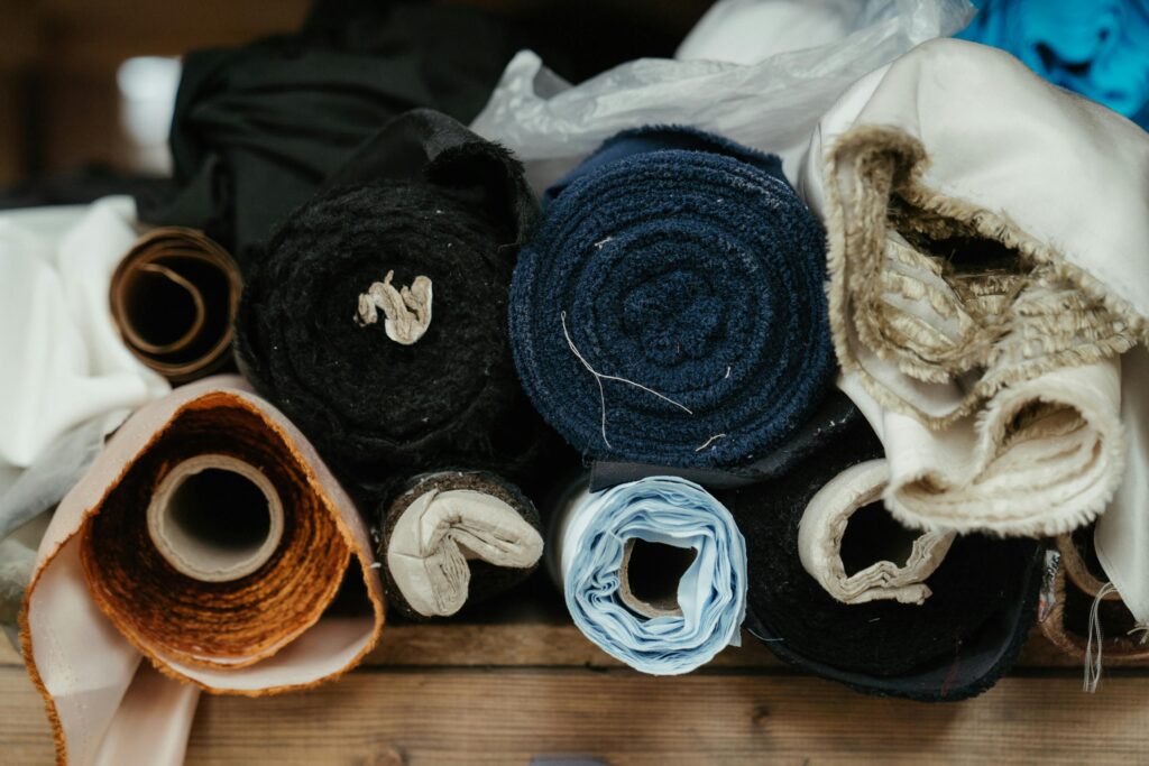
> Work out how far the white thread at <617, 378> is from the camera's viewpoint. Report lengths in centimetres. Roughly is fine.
approx. 45 cm
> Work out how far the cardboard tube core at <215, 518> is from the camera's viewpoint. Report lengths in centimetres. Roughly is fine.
approx. 51 cm
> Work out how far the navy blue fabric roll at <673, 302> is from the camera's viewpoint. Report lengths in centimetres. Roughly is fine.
approx. 45 cm
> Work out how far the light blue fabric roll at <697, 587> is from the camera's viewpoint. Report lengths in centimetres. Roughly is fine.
approx. 44 cm
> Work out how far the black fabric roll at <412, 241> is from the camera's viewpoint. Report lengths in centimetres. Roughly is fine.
approx. 45 cm
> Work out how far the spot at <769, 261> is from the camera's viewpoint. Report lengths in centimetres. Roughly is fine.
approx. 44 cm
